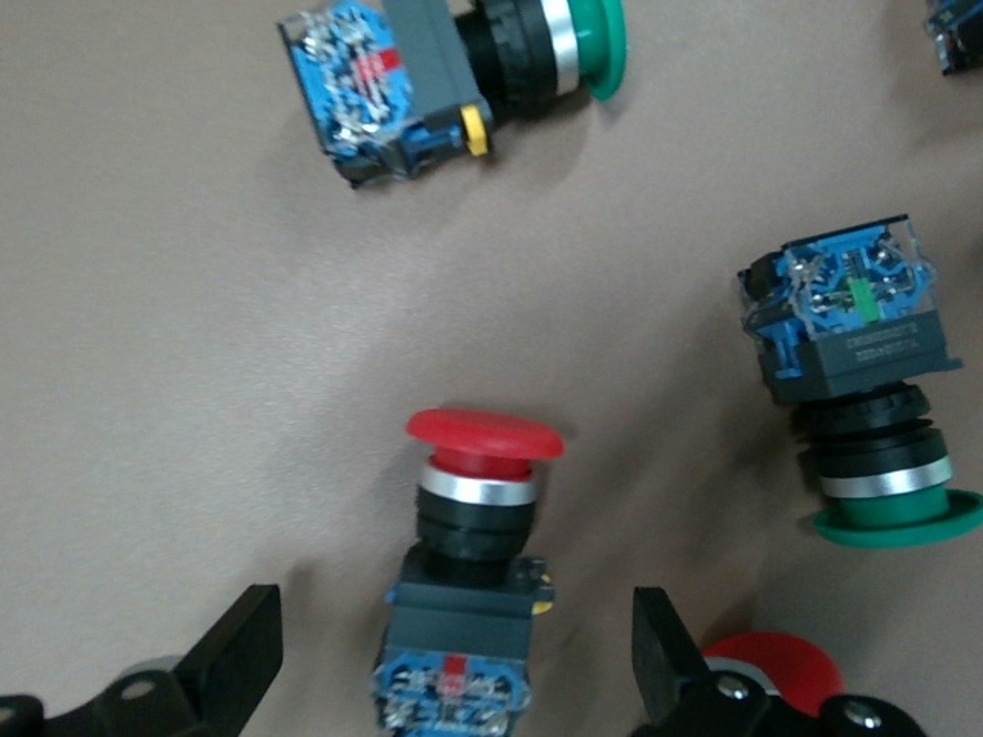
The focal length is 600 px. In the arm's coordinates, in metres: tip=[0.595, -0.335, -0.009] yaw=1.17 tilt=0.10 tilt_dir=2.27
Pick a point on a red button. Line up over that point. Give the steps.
Red button: pixel (467, 575)
Going straight down, the gripper lands at: (458, 600)
Error right in the picture ≈ 0.003 m
Error up in the picture ≈ 0.015 m
Picture right, in the arm's axes = (cos(yaw), sin(yaw)) = (cos(1.17), sin(1.17)) = (0.390, 0.921)
Picture up, in the arm's axes = (-sin(yaw), cos(yaw)) = (-0.921, 0.390)
Move = error right × picture right + error up × picture up = 0.003 × (0.390, 0.921) + 0.015 × (-0.921, 0.390) = (-0.013, 0.009) m
Goal = tip + move = (0.595, -0.335) + (-0.013, 0.009) = (0.582, -0.326) m
Distance to move = √((-0.013)² + 0.009²) = 0.016 m
Lined up before the move (within 0.02 m)? 0.016 < 0.02, so yes
